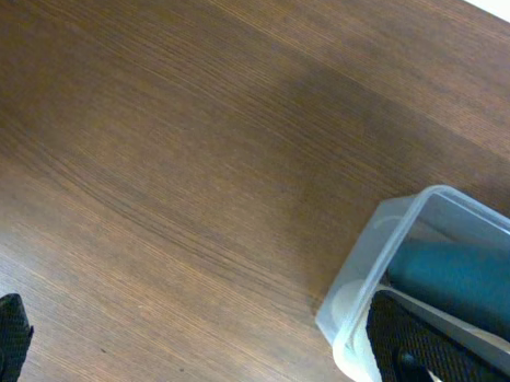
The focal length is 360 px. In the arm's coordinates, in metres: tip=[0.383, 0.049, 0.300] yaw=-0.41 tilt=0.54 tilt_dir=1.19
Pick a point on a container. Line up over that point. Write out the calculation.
Container: at (436, 216)
Going straight down, the gripper lands at: (204, 237)
Gap right in the picture ≈ 0.246 m
Gap up in the picture ≈ 0.027 m
Picture right, in the arm's axes = (cos(yaw), sin(yaw)) = (cos(-0.41), sin(-0.41)) = (0.917, -0.399)
Picture up, in the arm's axes = (-sin(yaw), cos(yaw)) = (0.399, 0.917)
Move = gap right × picture right + gap up × picture up = 0.246 × (0.917, -0.399) + 0.027 × (0.399, 0.917) = (0.236, -0.073) m
New position = tip + move = (0.383, 0.049) + (0.236, -0.073) = (0.619, -0.024) m
Distance to move = √(0.236² + (-0.073)²) = 0.247 m
Lined up before the move (within 0.02 m)? 0.247 ≥ 0.02, so no
